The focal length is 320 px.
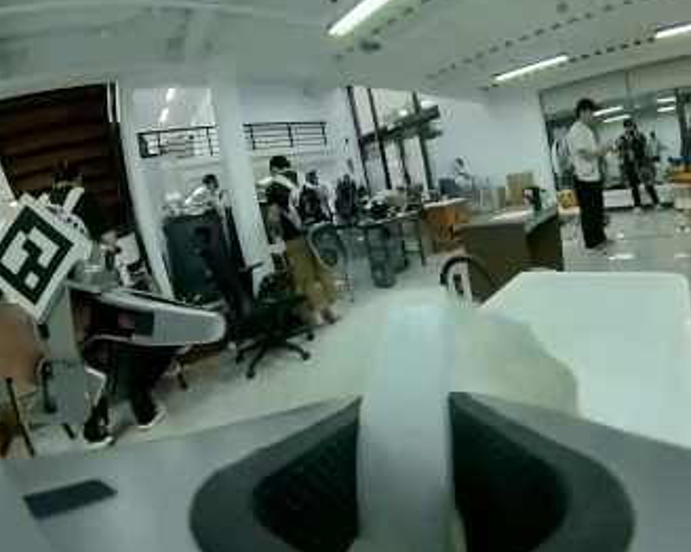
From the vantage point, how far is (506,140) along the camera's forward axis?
4.493 meters

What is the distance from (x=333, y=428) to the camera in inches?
3.46

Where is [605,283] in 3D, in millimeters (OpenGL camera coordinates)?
(992, -55, -978)

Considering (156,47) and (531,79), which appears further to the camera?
(531,79)

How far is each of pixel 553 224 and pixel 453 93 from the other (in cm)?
343.6

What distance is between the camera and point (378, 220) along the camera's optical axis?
143.79 inches

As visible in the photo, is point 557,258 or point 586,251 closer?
point 557,258

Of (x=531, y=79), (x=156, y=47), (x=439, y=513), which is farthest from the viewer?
(x=531, y=79)

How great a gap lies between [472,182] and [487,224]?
3.516 meters

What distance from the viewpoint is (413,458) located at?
88 millimetres

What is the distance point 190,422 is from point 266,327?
2.874 ft

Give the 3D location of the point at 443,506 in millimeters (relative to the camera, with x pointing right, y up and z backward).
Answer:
(25, -68, -80)

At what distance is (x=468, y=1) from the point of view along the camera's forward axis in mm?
2017

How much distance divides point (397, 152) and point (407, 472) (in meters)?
5.273

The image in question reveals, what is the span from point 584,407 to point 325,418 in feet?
2.308

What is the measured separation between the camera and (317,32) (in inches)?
105.70

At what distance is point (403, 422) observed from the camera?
0.312 ft

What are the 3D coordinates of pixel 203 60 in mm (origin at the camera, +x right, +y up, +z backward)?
(-1408, 1915, -2556)

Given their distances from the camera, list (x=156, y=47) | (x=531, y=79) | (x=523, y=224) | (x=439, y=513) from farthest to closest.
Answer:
(x=531, y=79), (x=156, y=47), (x=523, y=224), (x=439, y=513)

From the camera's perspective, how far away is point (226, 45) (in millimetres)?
2603

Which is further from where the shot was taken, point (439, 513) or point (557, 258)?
point (557, 258)

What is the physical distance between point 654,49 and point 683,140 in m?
1.534

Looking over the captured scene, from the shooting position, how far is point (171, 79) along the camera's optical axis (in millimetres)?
2525
